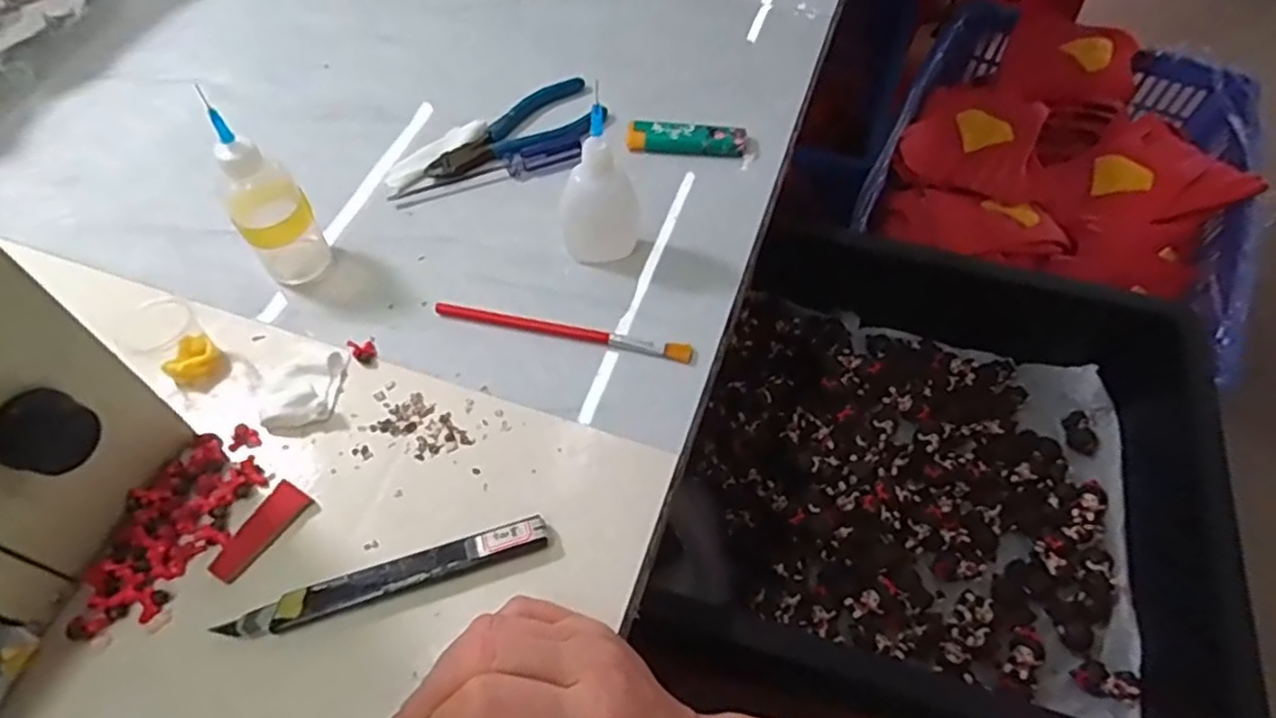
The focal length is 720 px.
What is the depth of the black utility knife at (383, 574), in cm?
31.9
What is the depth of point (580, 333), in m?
0.39
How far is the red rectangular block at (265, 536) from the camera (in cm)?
33.5
